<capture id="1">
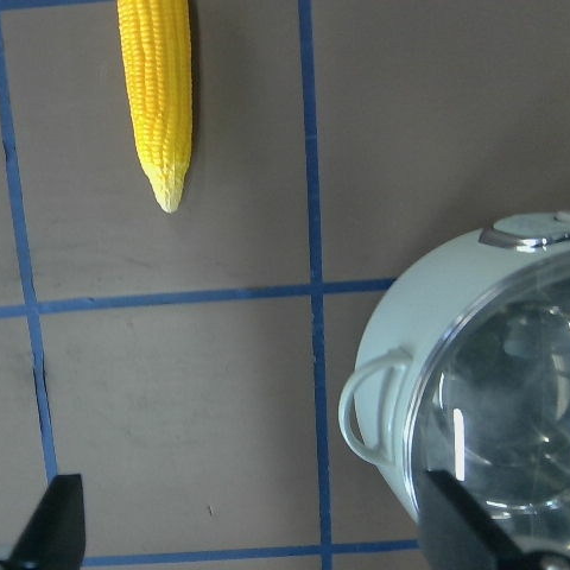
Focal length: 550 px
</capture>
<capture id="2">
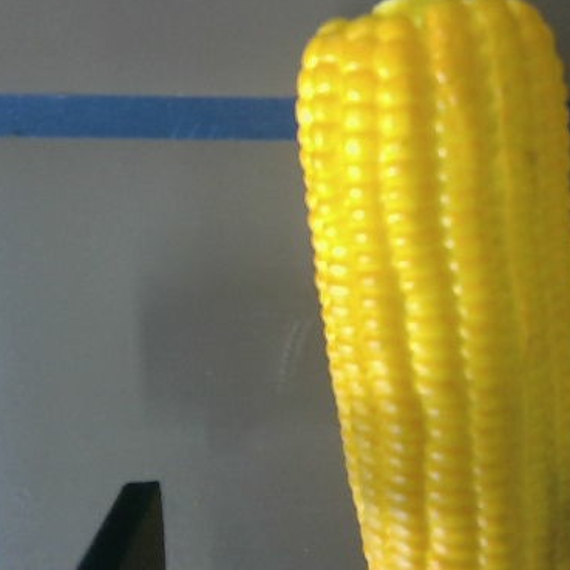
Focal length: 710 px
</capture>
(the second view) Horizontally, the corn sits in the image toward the right.
